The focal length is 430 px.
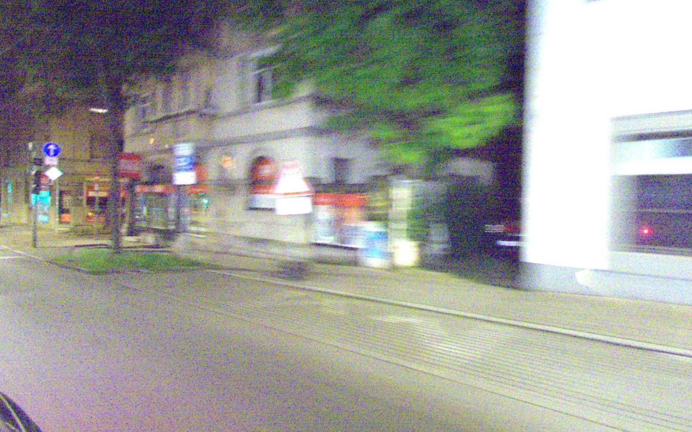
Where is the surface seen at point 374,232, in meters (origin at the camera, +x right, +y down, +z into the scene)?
(0.67, 0.35, 10.00)

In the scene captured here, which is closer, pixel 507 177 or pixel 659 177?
pixel 659 177

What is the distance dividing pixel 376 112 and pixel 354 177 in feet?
12.7

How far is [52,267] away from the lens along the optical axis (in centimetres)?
1252

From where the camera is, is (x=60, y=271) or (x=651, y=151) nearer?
(x=651, y=151)

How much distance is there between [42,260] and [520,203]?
50.0 feet

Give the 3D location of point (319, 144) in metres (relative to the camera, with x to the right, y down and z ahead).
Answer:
(-0.72, -1.91, 11.76)

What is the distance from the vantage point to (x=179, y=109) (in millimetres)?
14741

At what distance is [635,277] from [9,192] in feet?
158

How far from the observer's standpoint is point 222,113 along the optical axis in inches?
571

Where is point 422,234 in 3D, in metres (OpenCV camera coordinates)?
(1.77, 0.41, 9.99)

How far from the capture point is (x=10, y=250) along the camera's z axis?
17441 mm

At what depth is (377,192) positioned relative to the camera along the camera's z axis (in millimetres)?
10056

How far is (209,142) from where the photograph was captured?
48.4ft

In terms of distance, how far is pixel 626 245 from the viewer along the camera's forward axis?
661 centimetres

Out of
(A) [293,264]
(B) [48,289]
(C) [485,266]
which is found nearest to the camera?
(B) [48,289]

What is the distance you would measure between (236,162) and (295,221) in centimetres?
340

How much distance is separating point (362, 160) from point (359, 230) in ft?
9.99

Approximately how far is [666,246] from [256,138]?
10.4m

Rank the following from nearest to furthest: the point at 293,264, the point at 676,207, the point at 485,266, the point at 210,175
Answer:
the point at 676,207
the point at 485,266
the point at 293,264
the point at 210,175

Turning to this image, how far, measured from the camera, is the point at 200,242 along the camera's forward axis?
50.6ft

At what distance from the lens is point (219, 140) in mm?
14483
